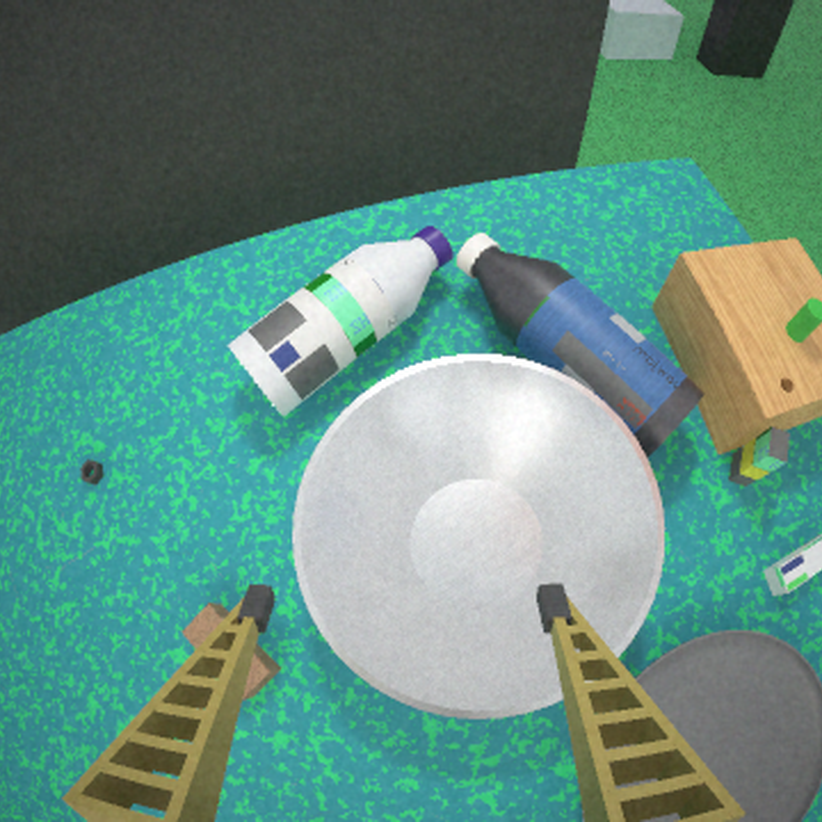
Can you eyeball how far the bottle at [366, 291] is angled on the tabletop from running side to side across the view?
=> around 41°
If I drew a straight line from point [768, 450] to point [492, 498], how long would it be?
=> around 170 mm
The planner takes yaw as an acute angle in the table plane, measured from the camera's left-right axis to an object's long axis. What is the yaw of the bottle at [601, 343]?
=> around 50°
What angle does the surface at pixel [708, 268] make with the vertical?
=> around 90°
